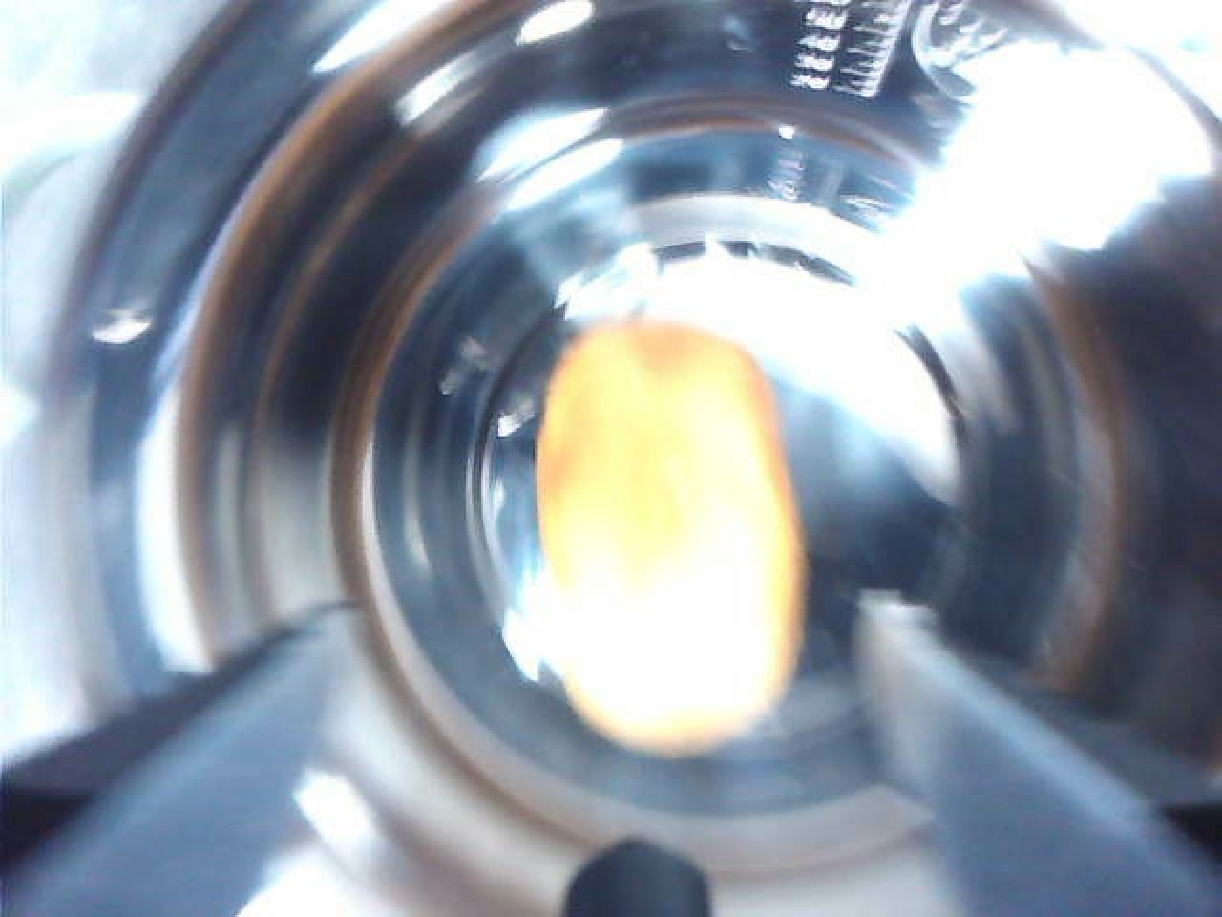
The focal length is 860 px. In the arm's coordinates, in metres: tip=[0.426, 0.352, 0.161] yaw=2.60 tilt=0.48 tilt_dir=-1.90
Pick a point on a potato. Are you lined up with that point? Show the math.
Potato: pixel (669, 511)
Spot straight below the gripper: (641, 607)
Gap right in the picture ≈ 0.005 m
Gap up in the picture ≈ 0.018 m
Picture right, in the arm's axes = (cos(yaw), sin(yaw)) = (cos(2.60), sin(2.60)) = (-0.857, 0.516)
Picture up, in the arm's axes = (-sin(yaw), cos(yaw)) = (-0.516, -0.857)
Move = gap right * picture right + gap up * picture up = 0.005 * (-0.857, 0.516) + 0.018 * (-0.516, -0.857) = (-0.014, -0.013) m
Target = tip + move = (0.426, 0.352) + (-0.014, -0.013) = (0.412, 0.339) m
Distance to move = sqrt((-0.014)^2 + (-0.013)^2) = 0.019 m
Lined up (within 0.02 m)? 0.019 < 0.02, so yes
